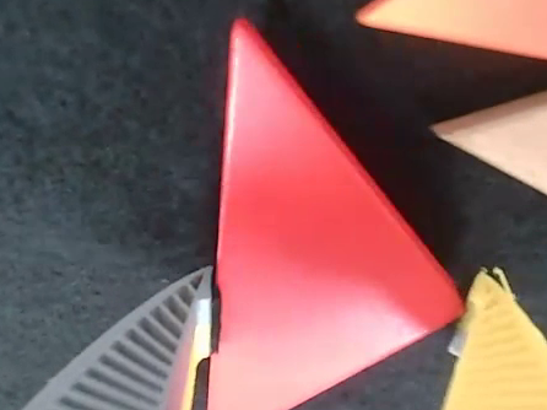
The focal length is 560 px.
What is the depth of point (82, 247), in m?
0.128
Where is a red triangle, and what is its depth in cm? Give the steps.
Location: (330, 284)
Endpoints: (219, 233), (424, 246)
Span in the image = √((424 - 219)² + (246 - 233)²) = 205 px
Actual span ≈ 4.1 cm
Distance = focal length · actual span / span in the image = 560 · 4.1 / 205 = 11.2 cm
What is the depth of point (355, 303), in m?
0.118
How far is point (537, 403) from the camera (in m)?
0.089
